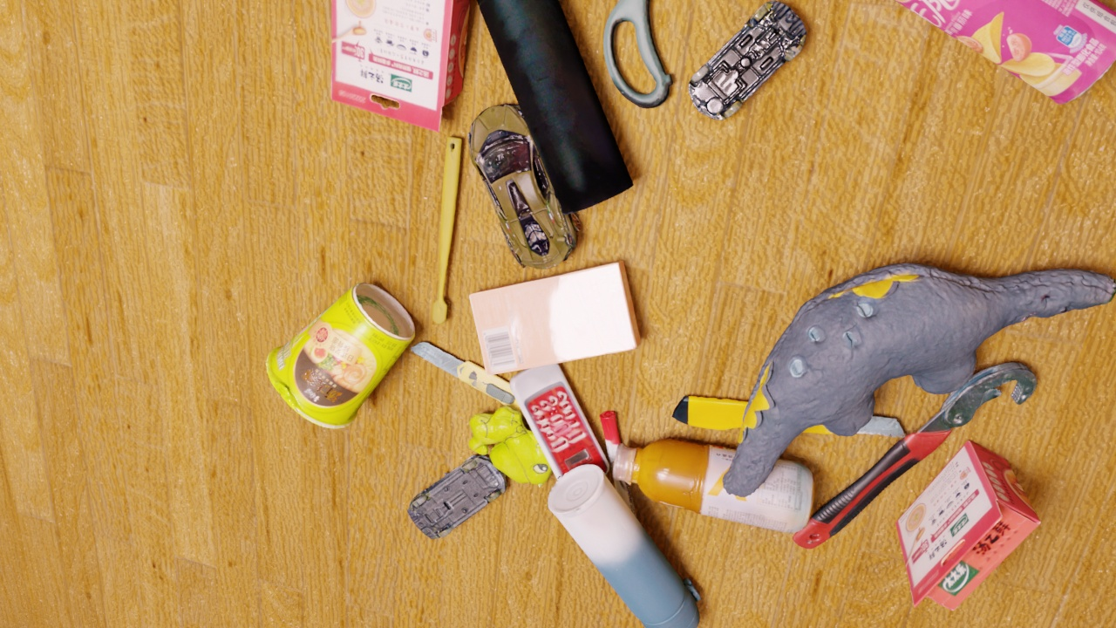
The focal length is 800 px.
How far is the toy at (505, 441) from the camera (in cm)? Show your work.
Edge pixels: (485, 413), (530, 483)
True size parallel to the image plane ≈ 8.8 cm
Apparent size = √((530 - 485)² + (483 - 413)²) = 83 px
Depth = focal length · true size / apparent size = 800 · 8.8 / 83 = 84.8 cm
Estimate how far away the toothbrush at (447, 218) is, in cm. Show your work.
Edge pixels: (455, 137), (437, 324)
True size parallel to the image plane ≈ 18.6 cm
Apparent size = √((455 - 437)² + (324 - 137)²) = 188 px
Depth = focal length · true size / apparent size = 800 · 18.6 / 188 = 79.1 cm
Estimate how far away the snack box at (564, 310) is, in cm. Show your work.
Edge pixels: (477, 337), (633, 304)
True size parallel to the image plane ≈ 15.5 cm
Apparent size = √((633 - 477)² + (337 - 304)²) = 159 px
Depth = focal length · true size / apparent size = 800 · 15.5 / 159 = 78.0 cm
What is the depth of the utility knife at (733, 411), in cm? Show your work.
Edge pixels: (672, 411), (903, 430)
True size parallel to the image plane ≈ 22.2 cm
Apparent size = √((903 - 672)² + (430 - 411)²) = 232 px
Depth = focal length · true size / apparent size = 800 · 22.2 / 232 = 76.6 cm
